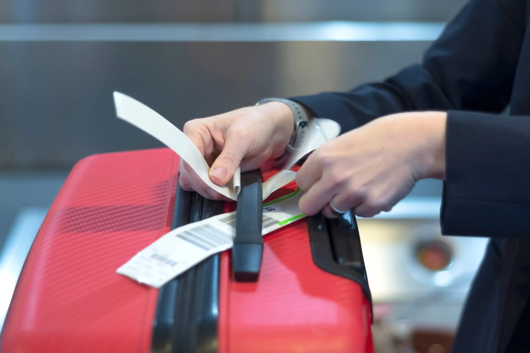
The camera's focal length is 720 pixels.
* **the wristwatch distance from lens:** 100.4 centimetres.
* **the suitcase handle grip at column 248, row 228_width:** 2.9 centimetres.
* **depth to the black side handle at column 339, row 248:** 84.4 centimetres.
